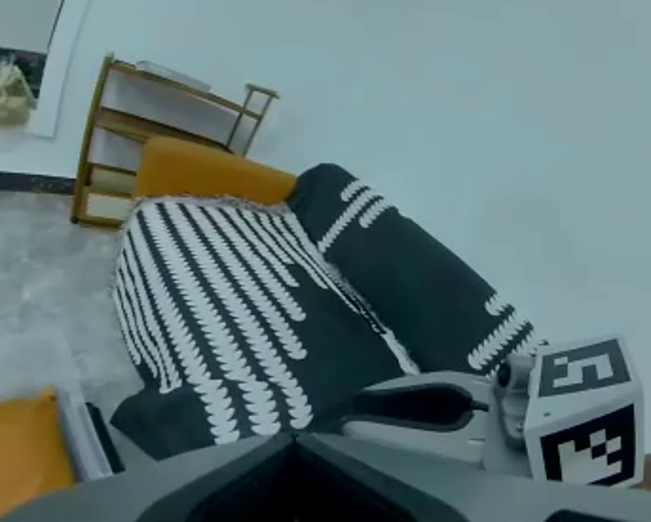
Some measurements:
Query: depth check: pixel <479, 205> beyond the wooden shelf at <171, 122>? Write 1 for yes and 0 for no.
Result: 0
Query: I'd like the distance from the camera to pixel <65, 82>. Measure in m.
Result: 0.825 meters
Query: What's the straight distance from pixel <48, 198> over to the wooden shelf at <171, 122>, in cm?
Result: 69.8 centimeters
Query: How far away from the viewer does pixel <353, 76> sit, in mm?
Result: 1091 millimeters
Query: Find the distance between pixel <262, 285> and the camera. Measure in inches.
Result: 25.7 inches
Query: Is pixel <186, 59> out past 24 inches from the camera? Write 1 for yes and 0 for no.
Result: 1
